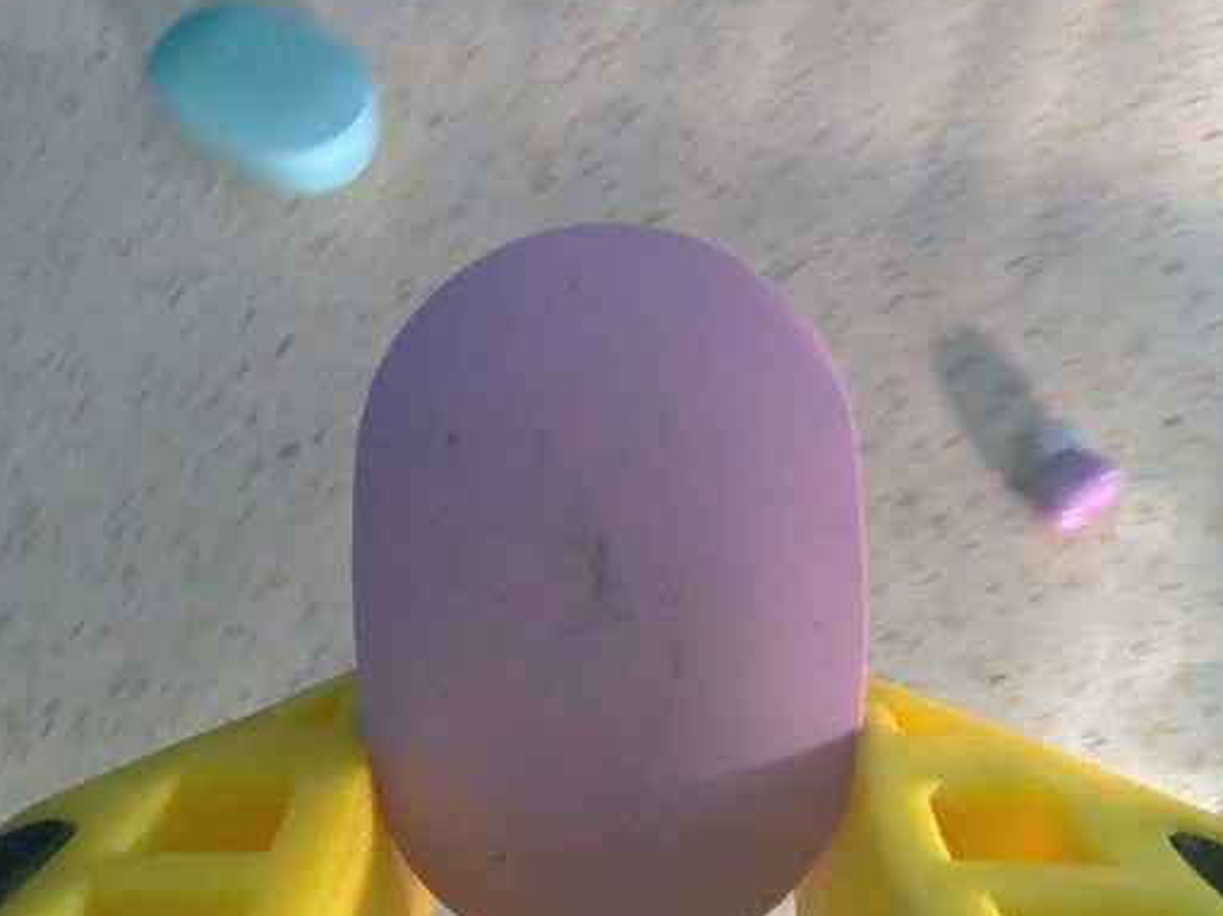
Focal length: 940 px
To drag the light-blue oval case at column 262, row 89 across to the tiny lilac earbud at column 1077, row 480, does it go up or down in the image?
Down

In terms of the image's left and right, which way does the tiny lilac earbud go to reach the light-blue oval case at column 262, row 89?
Left

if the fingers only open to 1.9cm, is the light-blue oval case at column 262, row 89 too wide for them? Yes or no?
Yes

